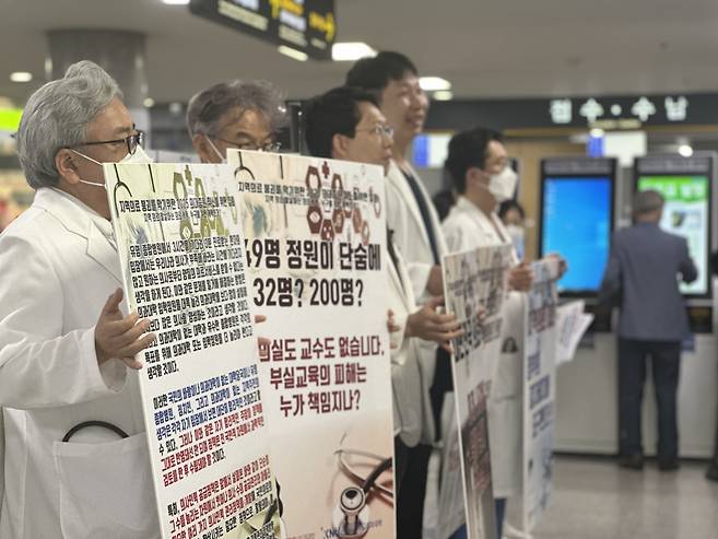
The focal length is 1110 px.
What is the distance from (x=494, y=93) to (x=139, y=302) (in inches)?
483

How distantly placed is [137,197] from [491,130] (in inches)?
113

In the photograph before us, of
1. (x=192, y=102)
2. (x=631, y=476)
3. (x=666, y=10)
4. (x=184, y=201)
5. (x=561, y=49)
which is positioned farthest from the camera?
(x=561, y=49)

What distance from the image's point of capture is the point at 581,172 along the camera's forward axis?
7.51m

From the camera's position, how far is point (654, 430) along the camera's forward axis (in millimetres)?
7183

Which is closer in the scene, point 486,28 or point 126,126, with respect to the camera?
point 126,126

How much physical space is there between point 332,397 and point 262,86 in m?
0.89

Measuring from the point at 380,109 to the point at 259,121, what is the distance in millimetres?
788

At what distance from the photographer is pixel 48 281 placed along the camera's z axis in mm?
2114

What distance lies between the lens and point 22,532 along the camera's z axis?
2211 millimetres

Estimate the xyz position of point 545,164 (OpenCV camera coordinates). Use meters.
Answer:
(1.29, -0.72, 7.65)

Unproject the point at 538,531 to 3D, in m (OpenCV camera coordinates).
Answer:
(0.86, 1.27, 5.36)

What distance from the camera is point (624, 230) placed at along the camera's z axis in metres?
7.07

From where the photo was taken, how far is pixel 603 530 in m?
5.43

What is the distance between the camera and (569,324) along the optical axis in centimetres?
594

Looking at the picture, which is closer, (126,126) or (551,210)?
(126,126)

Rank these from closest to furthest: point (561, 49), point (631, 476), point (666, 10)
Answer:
point (631, 476) → point (666, 10) → point (561, 49)

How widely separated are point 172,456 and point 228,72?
977 centimetres

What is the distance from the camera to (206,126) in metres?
3.03

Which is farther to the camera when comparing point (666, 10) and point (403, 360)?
point (666, 10)

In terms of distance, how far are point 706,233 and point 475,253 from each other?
14.3ft

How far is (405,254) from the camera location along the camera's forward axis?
3750 mm

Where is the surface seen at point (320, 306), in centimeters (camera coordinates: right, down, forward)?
(-9, 9, 274)
